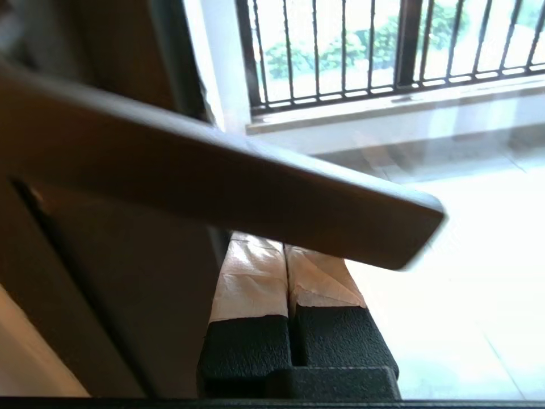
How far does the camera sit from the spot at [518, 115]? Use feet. 6 ft.
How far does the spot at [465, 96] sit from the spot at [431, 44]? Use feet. 1 ft.
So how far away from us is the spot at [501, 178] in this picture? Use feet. 6 ft.
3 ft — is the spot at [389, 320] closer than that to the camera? No.
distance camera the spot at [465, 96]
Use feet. 6 ft.
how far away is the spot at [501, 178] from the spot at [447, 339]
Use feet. 3 ft.
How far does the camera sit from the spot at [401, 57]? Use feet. 6 ft.
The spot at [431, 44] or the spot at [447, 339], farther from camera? The spot at [431, 44].
